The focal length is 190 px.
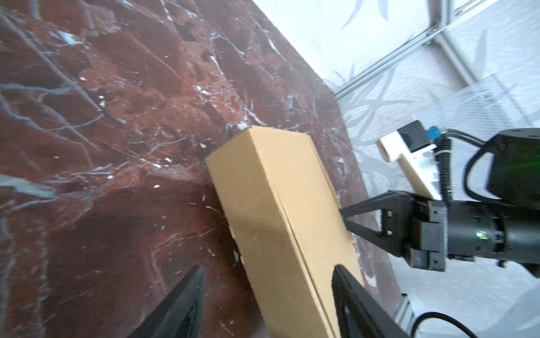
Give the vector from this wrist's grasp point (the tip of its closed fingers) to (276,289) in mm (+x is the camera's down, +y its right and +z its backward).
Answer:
(30, 5, -39)

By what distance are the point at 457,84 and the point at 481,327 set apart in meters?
0.639

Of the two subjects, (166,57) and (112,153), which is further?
(166,57)

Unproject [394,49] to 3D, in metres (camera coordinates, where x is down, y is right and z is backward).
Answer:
(-0.410, 0.466, -0.704)

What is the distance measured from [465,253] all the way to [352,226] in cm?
11.0

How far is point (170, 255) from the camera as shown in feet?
0.482

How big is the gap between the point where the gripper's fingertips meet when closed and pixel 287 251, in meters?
0.034

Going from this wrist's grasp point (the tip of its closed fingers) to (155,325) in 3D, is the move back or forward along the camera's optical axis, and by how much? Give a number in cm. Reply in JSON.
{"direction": "back", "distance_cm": 3.4}

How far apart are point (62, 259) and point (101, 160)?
60 millimetres

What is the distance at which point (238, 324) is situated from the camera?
0.167 m

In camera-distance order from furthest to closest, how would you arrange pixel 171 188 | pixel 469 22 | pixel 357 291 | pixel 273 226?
pixel 469 22
pixel 171 188
pixel 273 226
pixel 357 291

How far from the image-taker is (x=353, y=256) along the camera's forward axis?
0.749 feet

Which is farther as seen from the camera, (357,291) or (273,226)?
(273,226)

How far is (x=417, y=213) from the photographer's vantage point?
0.210m

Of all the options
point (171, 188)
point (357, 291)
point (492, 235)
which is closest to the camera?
point (357, 291)

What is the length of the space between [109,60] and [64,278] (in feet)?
0.511

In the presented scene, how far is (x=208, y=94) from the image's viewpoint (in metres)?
0.237

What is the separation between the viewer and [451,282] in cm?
52.9

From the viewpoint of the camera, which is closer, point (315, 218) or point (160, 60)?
point (315, 218)

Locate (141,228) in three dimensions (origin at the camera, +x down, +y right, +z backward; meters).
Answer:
(0.042, -0.093, -0.138)

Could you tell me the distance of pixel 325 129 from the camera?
1.790 ft

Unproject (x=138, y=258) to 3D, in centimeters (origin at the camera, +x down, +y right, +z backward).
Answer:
(5.9, -9.0, -13.2)

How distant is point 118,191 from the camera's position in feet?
0.445

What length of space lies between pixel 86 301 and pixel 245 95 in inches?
10.62

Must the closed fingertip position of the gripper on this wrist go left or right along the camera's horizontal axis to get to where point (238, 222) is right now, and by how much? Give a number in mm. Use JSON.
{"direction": "left", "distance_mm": 23}

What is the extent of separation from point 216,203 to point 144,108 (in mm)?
105

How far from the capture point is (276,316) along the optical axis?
0.136 meters
